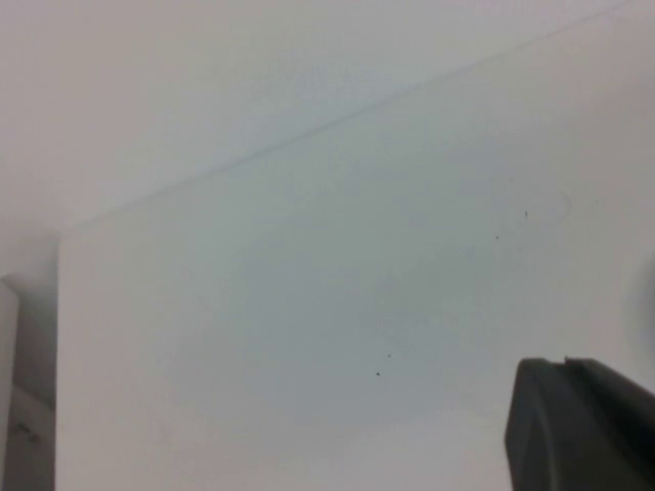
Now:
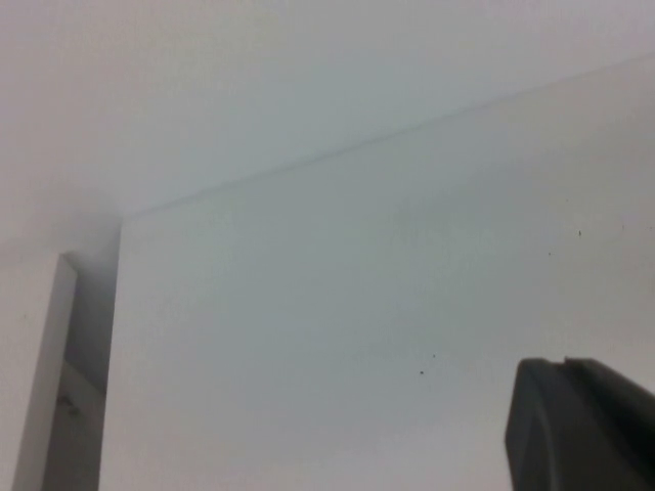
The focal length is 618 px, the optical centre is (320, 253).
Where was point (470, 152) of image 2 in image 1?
[412, 140]
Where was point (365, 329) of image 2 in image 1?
[318, 334]
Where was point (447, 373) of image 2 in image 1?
[403, 373]
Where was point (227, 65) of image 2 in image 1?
[153, 68]
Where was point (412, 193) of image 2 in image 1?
[357, 187]
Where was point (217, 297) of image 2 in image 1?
[163, 311]
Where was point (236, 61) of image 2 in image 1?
[163, 63]
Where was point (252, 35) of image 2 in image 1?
[176, 34]
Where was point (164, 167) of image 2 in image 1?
[98, 178]
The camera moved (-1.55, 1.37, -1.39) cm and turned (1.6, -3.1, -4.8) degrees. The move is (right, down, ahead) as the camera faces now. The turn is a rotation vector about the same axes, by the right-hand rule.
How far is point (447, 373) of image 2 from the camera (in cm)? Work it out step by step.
In image 1: (403, 373)
Lens distortion: small
Without the rotation = (403, 373) rotated by (-1.6, 3.1, 4.8) degrees = (427, 400)
Shift in y = 400 - 373 = 27 px
Pixels from centre = 400 - 253 = 147 px
Depth = (focal length * move down - pixels from centre * move ahead) / shift = (618 * 1.37 - 147 * (-1.39)) / 27 = (846.66 - (-204.33)) / 27 = 1050.99 / 27 = 38.9 cm
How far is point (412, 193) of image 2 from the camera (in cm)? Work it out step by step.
In image 1: (357, 187)
Lens distortion: small
Without the rotation = (357, 187) rotated by (-1.6, 3.1, 4.8) degrees = (395, 209)
Shift in x = 395 - 412 = -17 px
Pixels from centre = 395 - 320 = 75 px
Depth = (focal length * move right - pixels from centre * move ahead) / shift = (618 * (-1.55) - 75 * (-1.39)) / (-17) = (-957.9 - (-104.25)) / (-17) = -853.65 / (-17) = 50.2 cm
